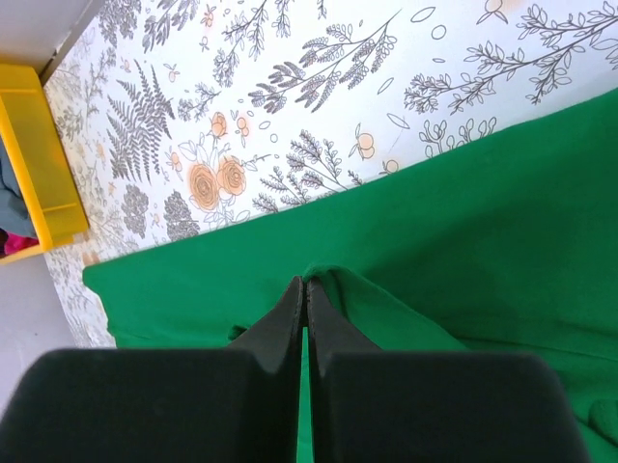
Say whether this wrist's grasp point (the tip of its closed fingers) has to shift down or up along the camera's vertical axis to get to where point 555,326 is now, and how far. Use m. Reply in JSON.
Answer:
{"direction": "down", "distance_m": 0.020}

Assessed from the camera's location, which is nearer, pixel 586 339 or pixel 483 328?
pixel 586 339

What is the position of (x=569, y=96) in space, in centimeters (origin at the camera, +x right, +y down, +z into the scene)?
(9.8, -5.2, 14.1)

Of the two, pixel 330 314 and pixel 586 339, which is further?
pixel 586 339

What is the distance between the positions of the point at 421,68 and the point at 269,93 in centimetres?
10.0

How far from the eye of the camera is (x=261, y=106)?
0.245 m

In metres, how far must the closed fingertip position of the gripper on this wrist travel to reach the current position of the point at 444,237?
0.078

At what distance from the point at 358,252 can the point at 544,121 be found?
11.2 cm

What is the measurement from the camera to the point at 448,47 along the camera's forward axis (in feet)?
0.538

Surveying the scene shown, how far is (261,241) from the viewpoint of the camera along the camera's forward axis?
277mm

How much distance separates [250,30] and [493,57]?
14.8 cm

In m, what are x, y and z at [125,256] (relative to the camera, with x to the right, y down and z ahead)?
(-0.218, 0.024, 0.446)

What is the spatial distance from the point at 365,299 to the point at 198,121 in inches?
7.97

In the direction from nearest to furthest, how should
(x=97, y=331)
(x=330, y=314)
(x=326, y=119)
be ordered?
(x=330, y=314) < (x=326, y=119) < (x=97, y=331)

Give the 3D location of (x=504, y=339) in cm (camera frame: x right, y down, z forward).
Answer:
(9.2, 4.9, 17.7)

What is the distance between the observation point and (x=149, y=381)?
0.106ft

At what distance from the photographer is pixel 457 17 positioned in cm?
15.9

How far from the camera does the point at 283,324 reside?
9.5 centimetres

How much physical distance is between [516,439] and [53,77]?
576 millimetres

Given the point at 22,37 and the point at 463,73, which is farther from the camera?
the point at 22,37

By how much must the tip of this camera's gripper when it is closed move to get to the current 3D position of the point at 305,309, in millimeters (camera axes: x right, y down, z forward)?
(0, 3, -36)

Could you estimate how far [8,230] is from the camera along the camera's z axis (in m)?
0.523

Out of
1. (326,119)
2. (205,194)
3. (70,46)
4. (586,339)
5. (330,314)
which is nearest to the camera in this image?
(330,314)

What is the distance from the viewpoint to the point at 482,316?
0.182 metres

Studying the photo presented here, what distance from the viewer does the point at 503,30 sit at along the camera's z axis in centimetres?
14.9

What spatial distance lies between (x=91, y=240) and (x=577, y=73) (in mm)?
561

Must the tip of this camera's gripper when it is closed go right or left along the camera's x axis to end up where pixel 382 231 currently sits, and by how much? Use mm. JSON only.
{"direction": "right", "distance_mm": 42}
